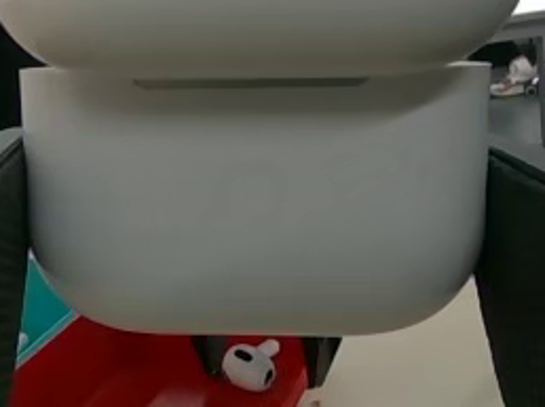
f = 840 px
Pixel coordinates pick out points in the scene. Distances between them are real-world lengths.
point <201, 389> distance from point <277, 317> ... 26 cm
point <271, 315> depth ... 9 cm
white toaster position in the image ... Not in this picture
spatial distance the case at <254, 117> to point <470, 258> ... 3 cm
